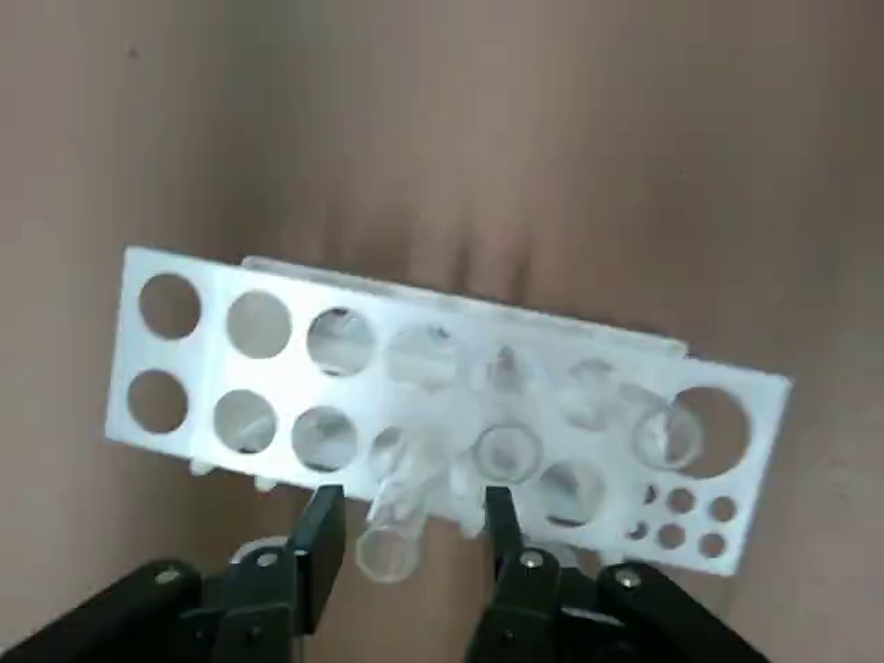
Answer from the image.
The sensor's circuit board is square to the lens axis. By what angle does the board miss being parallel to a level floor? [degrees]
8°
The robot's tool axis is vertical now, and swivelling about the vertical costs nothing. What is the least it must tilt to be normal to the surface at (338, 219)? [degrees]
0°
